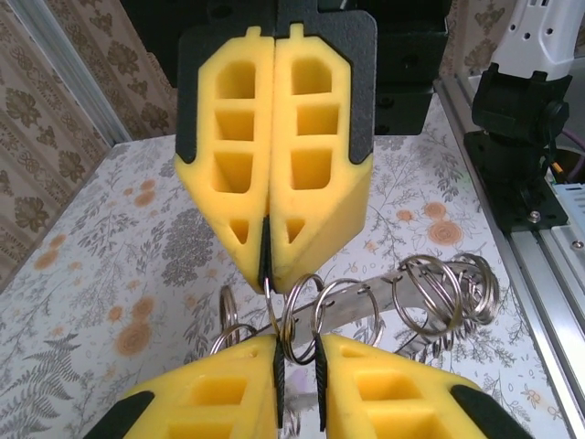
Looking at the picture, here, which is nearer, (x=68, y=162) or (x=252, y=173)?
(x=252, y=173)

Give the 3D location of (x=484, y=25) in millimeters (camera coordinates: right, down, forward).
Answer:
(335, -345, 624)

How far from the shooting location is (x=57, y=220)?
26.30 inches

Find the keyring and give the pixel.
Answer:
(440,292)

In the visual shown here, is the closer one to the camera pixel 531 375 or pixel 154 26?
pixel 154 26

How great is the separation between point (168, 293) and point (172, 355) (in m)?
0.092

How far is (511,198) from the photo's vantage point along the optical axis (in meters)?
0.437

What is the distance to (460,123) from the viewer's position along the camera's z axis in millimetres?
581

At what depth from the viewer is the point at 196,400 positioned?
6.9cm

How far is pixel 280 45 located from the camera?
0.091 metres

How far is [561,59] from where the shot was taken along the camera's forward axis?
34.2 centimetres

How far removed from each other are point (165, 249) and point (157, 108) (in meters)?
0.429

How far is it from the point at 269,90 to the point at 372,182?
45.6cm

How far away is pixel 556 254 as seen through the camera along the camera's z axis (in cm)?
38.2

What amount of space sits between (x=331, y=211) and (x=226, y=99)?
39 millimetres

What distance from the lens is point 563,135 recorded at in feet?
1.649

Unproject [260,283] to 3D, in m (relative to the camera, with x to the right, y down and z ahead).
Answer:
(-0.009, 0.015, 0.086)

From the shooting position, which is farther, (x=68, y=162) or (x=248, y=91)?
(x=68, y=162)
